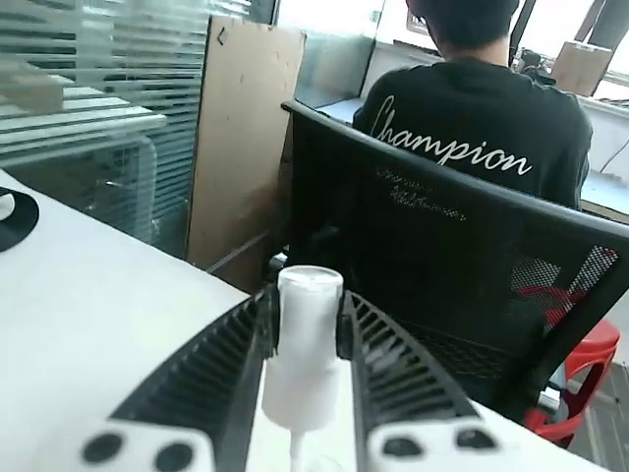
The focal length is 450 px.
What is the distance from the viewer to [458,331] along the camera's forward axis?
62.4cm

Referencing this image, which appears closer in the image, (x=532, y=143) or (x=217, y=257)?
(x=532, y=143)

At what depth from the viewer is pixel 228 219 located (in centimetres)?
124.2

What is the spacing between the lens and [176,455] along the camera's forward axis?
7.3 centimetres

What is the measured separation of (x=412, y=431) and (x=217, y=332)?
0.178ft

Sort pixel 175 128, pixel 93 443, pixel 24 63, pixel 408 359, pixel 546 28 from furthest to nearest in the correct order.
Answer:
pixel 546 28
pixel 175 128
pixel 24 63
pixel 408 359
pixel 93 443

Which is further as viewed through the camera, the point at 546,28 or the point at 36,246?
the point at 546,28

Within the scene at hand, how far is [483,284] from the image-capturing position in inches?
23.06

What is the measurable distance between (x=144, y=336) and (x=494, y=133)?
569mm

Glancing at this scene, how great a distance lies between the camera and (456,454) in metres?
0.07

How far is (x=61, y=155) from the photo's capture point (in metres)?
0.88

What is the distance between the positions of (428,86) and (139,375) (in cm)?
60.5

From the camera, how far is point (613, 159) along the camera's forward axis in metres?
1.61

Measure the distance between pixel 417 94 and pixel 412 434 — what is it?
727 mm

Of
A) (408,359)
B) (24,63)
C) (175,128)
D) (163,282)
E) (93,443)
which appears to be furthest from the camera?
(175,128)

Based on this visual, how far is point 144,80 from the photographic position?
0.99 metres

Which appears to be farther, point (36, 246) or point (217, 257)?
point (217, 257)

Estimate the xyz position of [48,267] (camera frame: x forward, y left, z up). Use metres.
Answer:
(0.522, 0.304, -0.043)

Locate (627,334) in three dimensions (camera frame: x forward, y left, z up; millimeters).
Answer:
(1787, -1274, -415)

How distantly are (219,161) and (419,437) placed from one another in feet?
3.61

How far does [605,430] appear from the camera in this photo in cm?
149.5

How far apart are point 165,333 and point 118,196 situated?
673mm

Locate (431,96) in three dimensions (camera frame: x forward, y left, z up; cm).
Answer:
(72.6, -19.8, 21.8)
